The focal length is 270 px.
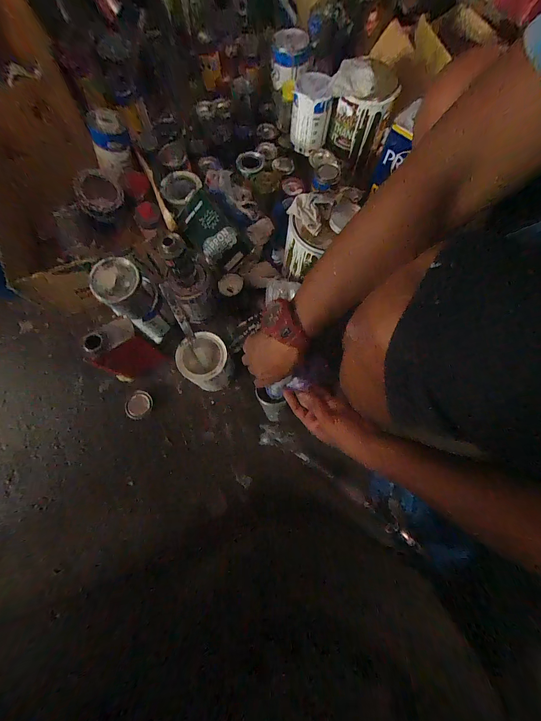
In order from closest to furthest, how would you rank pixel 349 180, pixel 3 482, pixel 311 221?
pixel 311 221, pixel 3 482, pixel 349 180

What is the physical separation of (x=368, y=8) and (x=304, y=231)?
2.330ft

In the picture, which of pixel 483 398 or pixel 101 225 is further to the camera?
pixel 101 225

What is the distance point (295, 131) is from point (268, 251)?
0.349 meters

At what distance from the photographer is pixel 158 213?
726mm

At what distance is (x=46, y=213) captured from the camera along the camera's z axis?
2.450 feet

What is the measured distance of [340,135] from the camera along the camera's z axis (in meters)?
0.744

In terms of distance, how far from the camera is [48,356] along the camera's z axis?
2.256 feet

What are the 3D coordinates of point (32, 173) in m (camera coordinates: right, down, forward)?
(-0.605, -0.477, 0.683)

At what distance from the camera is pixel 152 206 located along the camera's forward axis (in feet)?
2.366

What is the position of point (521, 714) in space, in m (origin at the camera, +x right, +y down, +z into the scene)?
(0.375, 0.530, 0.402)

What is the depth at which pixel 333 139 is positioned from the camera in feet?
2.486

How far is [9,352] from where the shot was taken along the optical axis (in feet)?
2.177

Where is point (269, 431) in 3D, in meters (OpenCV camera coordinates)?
(-0.001, 0.144, 0.544)

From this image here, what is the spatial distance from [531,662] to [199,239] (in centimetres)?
101.4

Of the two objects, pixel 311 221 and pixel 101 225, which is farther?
pixel 101 225

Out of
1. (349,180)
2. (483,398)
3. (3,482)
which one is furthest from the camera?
(349,180)

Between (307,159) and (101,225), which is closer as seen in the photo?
(101,225)

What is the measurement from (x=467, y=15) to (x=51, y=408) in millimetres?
1536

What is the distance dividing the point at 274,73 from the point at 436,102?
0.625 meters

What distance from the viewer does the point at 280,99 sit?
0.808 m

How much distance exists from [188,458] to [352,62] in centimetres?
106.7

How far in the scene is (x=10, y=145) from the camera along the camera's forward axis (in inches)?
24.92
